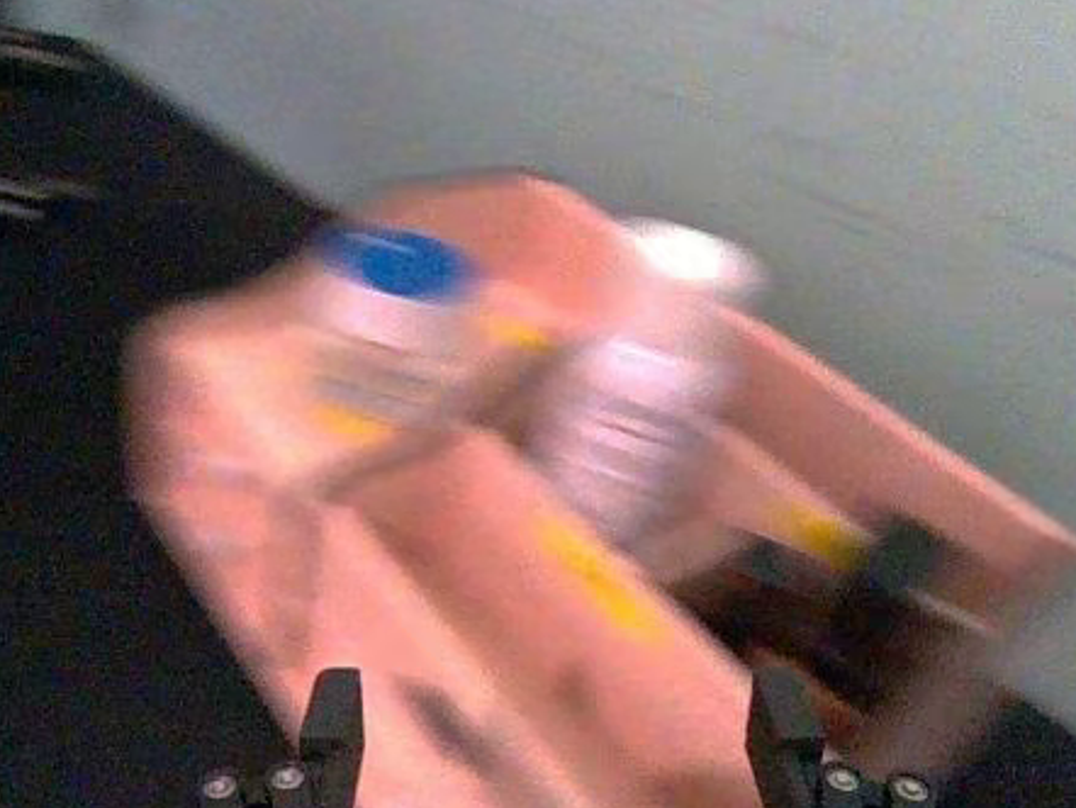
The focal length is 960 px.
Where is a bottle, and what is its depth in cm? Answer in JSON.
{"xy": [629, 407], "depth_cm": 28.4}
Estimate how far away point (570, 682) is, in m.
0.319
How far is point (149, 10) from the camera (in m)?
0.790
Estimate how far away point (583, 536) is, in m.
0.298
